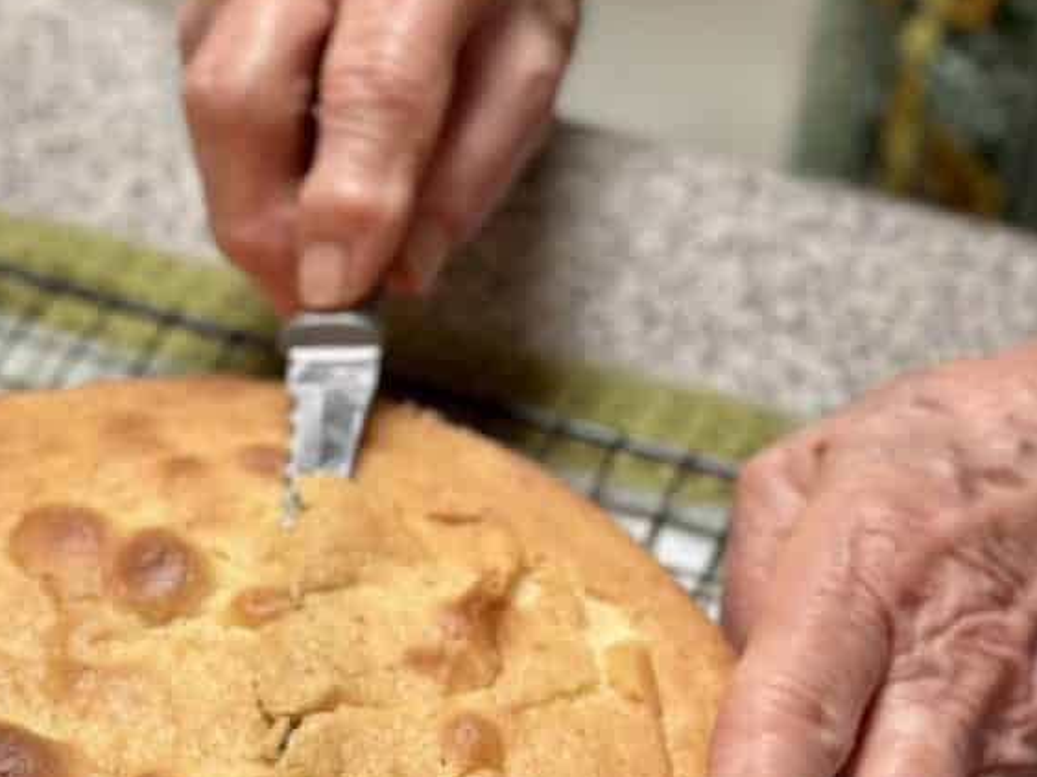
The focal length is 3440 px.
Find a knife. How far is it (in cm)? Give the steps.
Position in the image: (329, 390)
Endpoints: (294, 519), (344, 310)
Span in pixels = √((344 − 294)² + (519 − 310)²) = 215 px
True span ≈ 4.4 cm
Distance from the camera = focal length × true span / span in pixels = 3440 × 4.4 / 215 = 70.4 cm
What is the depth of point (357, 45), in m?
0.705
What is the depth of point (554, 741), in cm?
63.8
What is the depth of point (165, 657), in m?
0.641
